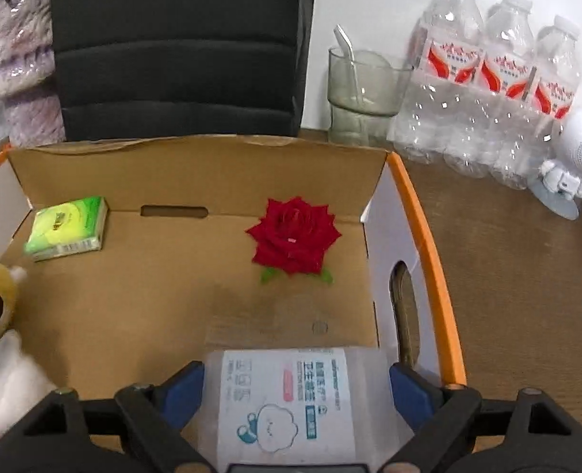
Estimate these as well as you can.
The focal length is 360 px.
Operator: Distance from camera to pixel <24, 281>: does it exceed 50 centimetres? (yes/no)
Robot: no
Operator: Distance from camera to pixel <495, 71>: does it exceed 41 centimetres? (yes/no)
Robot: no
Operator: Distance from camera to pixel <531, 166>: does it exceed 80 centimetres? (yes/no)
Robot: no
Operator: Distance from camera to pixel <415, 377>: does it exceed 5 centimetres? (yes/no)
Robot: yes
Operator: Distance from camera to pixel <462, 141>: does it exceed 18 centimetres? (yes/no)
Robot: yes
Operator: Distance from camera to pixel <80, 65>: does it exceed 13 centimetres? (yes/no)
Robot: yes
